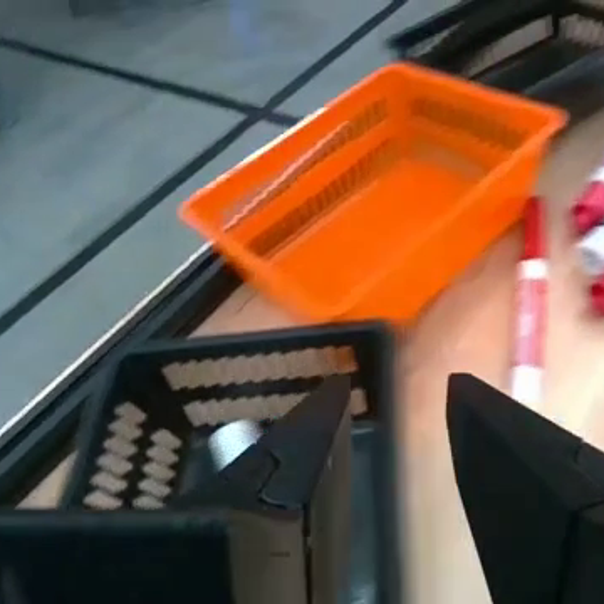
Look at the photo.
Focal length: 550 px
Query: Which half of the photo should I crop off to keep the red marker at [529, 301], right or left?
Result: Left.
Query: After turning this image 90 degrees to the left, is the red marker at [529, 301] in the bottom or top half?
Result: Top.
